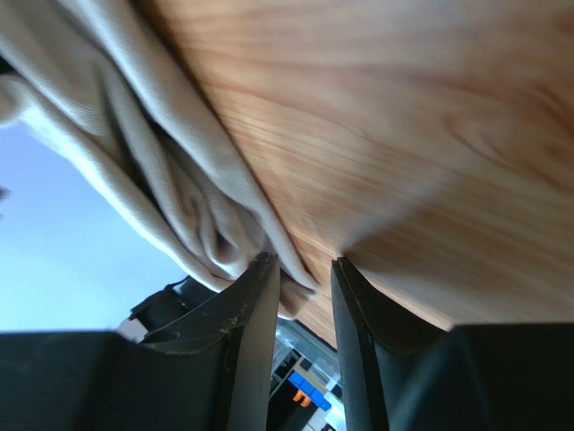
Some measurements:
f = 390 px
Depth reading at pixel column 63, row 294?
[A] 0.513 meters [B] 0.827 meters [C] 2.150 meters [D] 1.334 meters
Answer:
B
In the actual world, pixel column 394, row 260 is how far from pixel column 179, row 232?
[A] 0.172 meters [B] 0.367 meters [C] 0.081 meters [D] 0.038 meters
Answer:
C
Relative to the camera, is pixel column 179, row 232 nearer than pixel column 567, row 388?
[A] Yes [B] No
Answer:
B
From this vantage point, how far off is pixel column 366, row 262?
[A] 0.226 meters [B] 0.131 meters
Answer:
B
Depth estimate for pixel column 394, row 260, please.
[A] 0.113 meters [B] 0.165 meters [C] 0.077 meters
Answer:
A
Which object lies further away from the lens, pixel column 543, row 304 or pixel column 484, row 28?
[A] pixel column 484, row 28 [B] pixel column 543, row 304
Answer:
B
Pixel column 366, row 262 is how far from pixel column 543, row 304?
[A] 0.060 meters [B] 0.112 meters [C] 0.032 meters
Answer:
A
